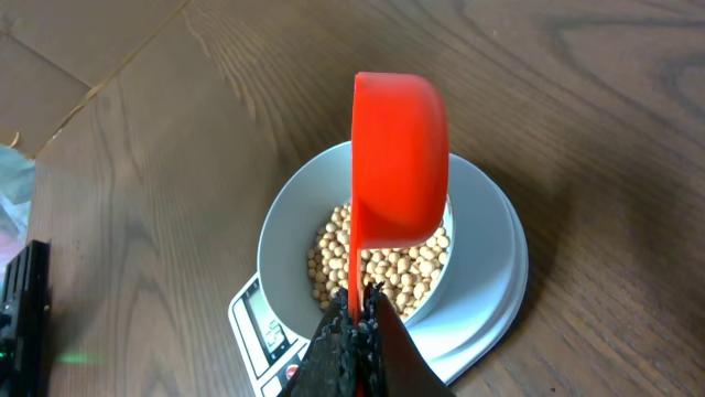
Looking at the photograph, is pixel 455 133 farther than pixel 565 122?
Yes

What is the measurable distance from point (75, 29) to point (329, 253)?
0.802m

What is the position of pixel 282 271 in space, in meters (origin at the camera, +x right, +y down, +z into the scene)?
(-0.041, 0.047, 0.224)

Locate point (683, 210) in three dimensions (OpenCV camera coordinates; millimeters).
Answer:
(187, 8, 198)

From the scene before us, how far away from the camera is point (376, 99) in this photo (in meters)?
0.103

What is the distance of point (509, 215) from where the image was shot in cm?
20.4

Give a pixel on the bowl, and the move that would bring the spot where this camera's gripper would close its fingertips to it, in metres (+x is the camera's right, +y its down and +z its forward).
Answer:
(284, 234), offset (-0.042, -0.010, 0.138)

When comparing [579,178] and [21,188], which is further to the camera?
[21,188]

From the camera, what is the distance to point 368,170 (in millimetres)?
97

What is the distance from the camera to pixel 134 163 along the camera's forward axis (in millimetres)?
540

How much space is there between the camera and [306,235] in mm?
245

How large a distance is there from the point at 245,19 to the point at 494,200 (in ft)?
1.773

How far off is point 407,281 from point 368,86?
129mm

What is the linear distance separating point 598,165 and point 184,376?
364mm

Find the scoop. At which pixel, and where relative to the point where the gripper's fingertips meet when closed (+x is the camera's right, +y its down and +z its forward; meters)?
(399, 160), offset (0.014, -0.045, 0.002)

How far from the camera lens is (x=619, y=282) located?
0.197 m

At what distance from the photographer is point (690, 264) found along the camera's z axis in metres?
0.186

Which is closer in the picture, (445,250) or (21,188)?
(445,250)

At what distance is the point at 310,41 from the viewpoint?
0.460m
